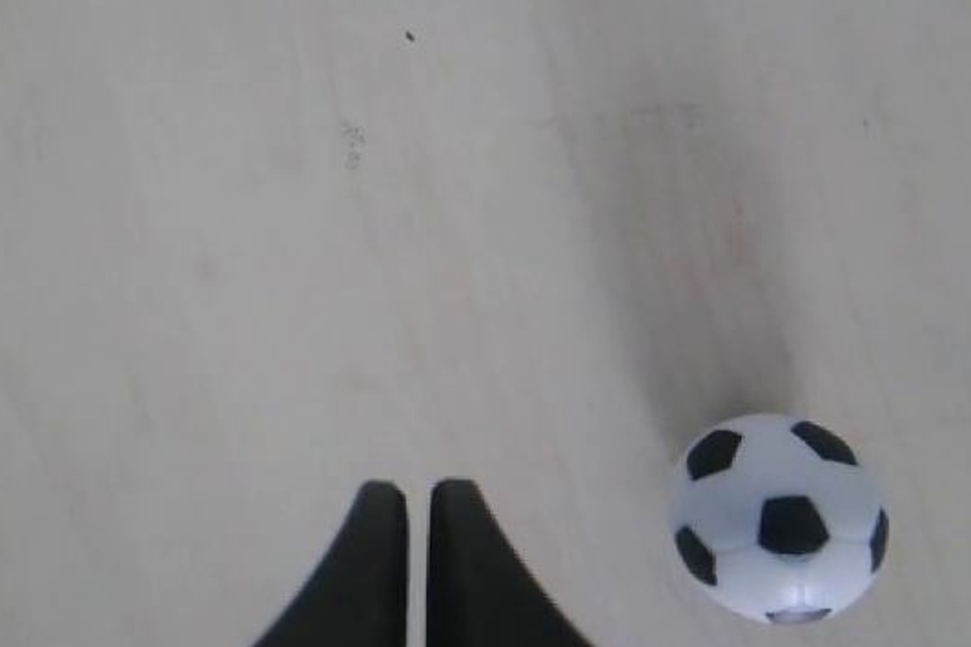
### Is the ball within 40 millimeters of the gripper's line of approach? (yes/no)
No.

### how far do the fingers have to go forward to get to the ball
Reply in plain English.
Around 18 millimeters to go.

